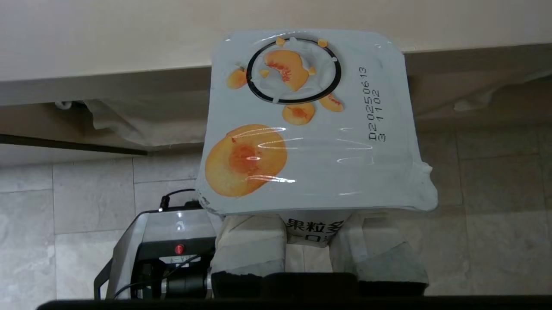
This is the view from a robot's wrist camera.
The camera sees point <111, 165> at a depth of 113.0cm.
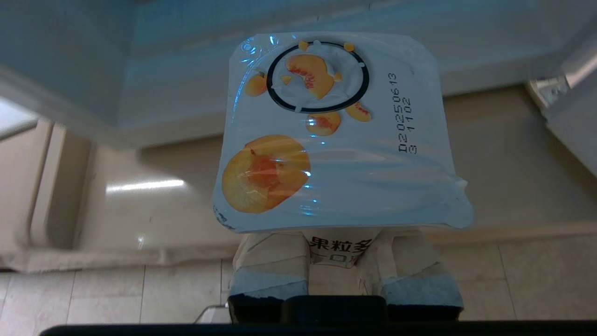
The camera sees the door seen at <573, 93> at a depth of 17.6cm.
